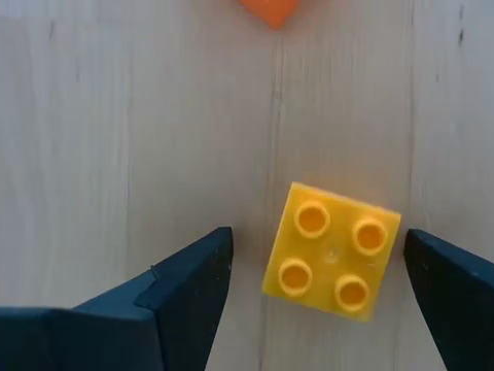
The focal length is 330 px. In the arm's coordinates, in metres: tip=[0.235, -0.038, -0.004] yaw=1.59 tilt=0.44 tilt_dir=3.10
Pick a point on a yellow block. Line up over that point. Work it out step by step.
Yellow block: at (331, 253)
Going straight down, the gripper lands at: (318, 247)
Gap right in the image: about 0.001 m
Gap up in the image: about 0.000 m
Image right, in the arm's axes = (cos(yaw), sin(yaw)) = (cos(1.59), sin(1.59)) = (-0.019, 1.000)
Image up, in the arm's axes = (-sin(yaw), cos(yaw)) = (-1.000, -0.019)
Move = gap right * image right + gap up * image up = 0.001 * (-0.019, 1.000) + 0.000 * (-1.000, -0.019) = (0.000, 0.001) m
New position = tip + move = (0.235, -0.038) + (0.000, 0.001) = (0.235, -0.037) m
Distance to move = sqrt(0.000^2 + 0.001^2) = 0.001 m
Lined up already (within 0.02 m)? 0.001 < 0.02, so yes
